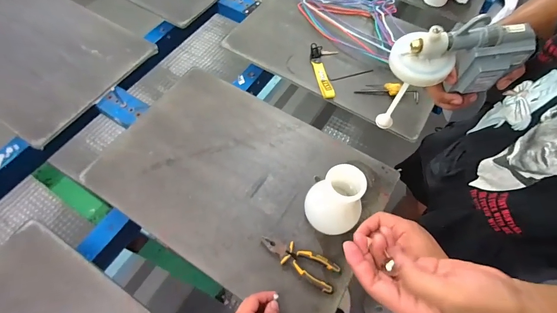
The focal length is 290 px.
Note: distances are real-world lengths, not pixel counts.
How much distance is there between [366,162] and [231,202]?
31.7cm

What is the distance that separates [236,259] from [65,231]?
121.7cm

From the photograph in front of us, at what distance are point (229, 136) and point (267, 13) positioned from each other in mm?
456

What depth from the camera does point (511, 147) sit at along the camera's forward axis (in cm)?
43.6

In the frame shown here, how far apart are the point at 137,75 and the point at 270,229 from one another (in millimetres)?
620

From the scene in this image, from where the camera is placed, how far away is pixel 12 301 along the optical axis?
0.53 metres

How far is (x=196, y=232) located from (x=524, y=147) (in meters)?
0.57

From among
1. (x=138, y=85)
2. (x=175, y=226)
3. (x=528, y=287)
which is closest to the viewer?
(x=528, y=287)

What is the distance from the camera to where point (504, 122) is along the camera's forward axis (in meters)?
0.45

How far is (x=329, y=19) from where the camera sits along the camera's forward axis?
0.85m

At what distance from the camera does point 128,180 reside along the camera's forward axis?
2.097ft

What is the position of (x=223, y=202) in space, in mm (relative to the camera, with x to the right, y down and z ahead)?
(-117, 96, 620)

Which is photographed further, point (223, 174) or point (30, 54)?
point (30, 54)

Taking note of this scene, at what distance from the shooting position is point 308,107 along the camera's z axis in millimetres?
1732

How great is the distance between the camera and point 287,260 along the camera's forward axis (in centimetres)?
55.2

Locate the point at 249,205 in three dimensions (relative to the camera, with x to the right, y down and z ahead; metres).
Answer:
(-0.061, 0.104, 0.620)

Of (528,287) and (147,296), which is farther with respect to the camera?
(147,296)

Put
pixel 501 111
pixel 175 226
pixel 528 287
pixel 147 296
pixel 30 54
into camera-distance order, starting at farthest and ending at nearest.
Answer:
pixel 147 296 > pixel 30 54 > pixel 175 226 > pixel 501 111 > pixel 528 287

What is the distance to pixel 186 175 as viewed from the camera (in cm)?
64.9

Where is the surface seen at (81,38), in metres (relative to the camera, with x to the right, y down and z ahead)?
(-0.587, -0.352, 0.875)

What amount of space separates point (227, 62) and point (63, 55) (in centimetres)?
127.4

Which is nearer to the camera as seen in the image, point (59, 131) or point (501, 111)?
point (501, 111)

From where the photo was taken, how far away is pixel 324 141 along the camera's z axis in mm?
702
